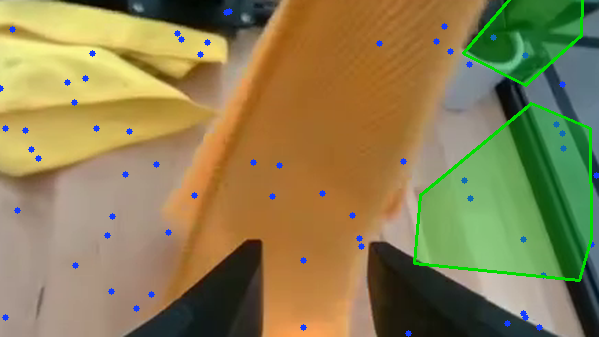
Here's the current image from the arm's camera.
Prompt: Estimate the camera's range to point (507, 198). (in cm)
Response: 49 cm.

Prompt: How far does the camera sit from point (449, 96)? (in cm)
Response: 50 cm.

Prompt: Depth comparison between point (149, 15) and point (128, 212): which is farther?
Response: Point (149, 15).

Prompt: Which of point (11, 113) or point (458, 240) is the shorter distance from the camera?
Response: Point (11, 113).

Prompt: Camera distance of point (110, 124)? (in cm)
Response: 37 cm.

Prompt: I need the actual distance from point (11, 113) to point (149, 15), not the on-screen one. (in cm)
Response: 16 cm.

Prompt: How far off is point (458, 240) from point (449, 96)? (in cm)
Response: 16 cm.

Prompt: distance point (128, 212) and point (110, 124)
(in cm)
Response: 8 cm.

